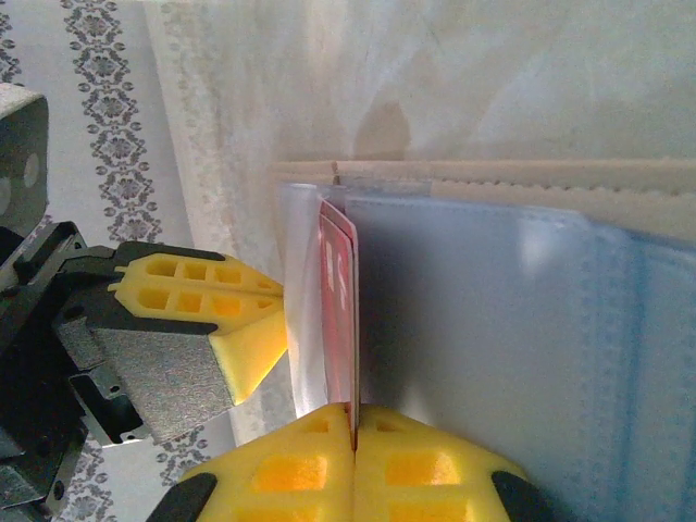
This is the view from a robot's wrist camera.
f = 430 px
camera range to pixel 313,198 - 126 mm
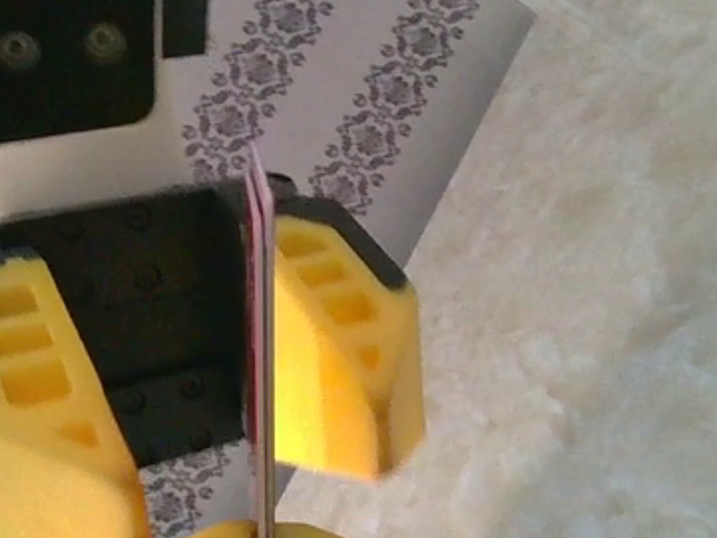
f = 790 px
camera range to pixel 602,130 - 577 mm
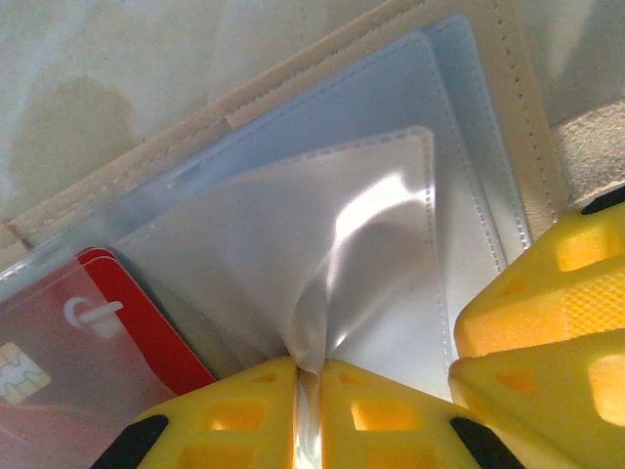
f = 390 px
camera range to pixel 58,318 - 73 mm
